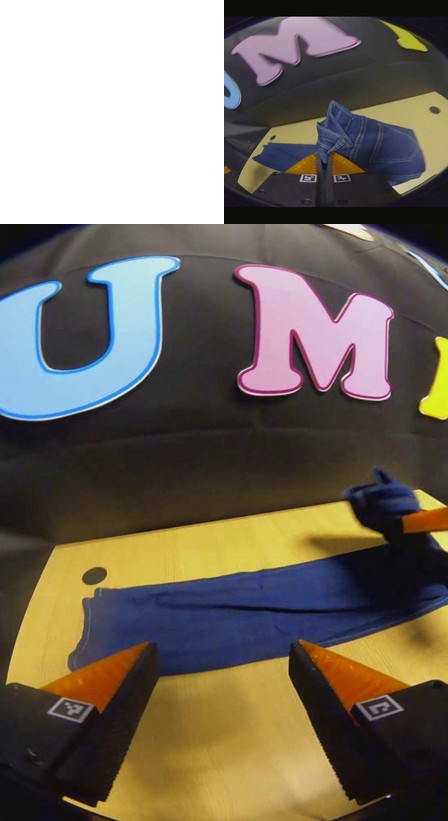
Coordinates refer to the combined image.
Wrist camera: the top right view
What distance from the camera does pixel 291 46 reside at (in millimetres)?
233

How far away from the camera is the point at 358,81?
0.34 m

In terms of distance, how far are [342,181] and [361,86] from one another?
35.3cm

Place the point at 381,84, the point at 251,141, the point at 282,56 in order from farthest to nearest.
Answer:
the point at 251,141, the point at 381,84, the point at 282,56

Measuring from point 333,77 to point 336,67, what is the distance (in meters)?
0.05

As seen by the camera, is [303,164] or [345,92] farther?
[345,92]

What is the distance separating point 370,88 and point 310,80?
0.23 metres

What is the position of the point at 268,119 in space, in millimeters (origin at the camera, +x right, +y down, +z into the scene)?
(-366, 44, 447)

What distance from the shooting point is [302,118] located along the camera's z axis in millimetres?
474

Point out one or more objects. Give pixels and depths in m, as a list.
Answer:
- waistband (335,141): 0.138 m

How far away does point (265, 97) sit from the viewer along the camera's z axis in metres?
0.36

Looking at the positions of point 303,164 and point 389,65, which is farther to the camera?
point 389,65

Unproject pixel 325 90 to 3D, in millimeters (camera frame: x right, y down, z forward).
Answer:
(-39, -93, 368)

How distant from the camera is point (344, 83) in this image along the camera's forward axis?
1.145ft

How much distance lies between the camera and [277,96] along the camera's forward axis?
37.2 cm

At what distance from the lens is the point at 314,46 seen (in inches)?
9.63

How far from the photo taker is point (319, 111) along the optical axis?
1.460 ft

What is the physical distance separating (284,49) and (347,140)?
351mm
